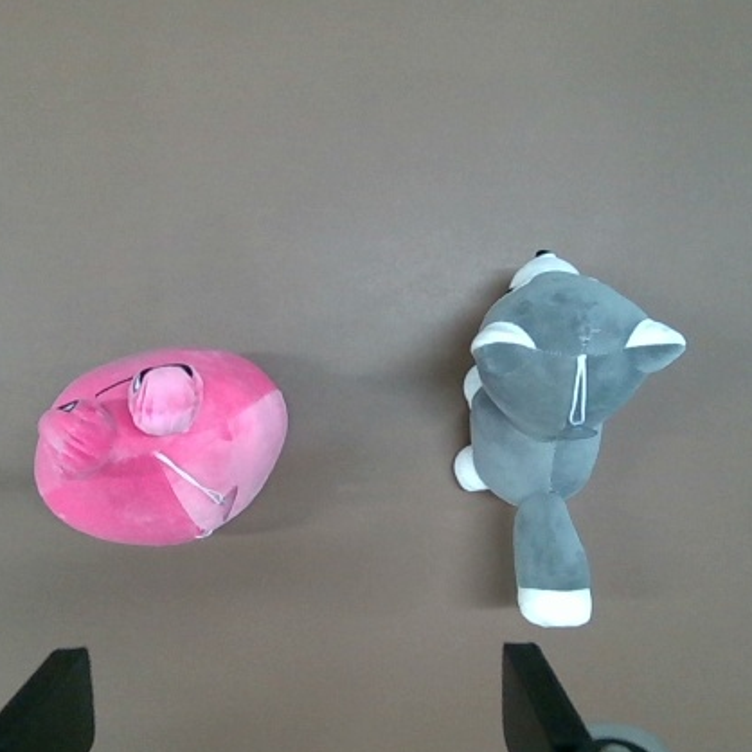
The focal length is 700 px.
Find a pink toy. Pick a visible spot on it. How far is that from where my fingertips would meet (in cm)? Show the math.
Where the fingertips would meet: pixel (298, 657), depth ≈ 16.4 cm
Pink toy: pixel (162, 441), depth ≈ 45.0 cm
Forward = object depth - fingertip depth = 45.0 - 16.4 = 28.6 cm
Right of the fingertips ≈ -10.6 cm
Down from the fingertips ≈ -3.5 cm
Total distance = √(forward² + right² + down²) = √(28.6² + (-10.6)² + (-3.5)²) = 30.7 cm
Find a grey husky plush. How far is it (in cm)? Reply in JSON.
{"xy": [562, 351], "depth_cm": 45.1}
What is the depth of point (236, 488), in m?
0.498
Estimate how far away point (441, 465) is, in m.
0.610
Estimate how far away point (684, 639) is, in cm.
62.1
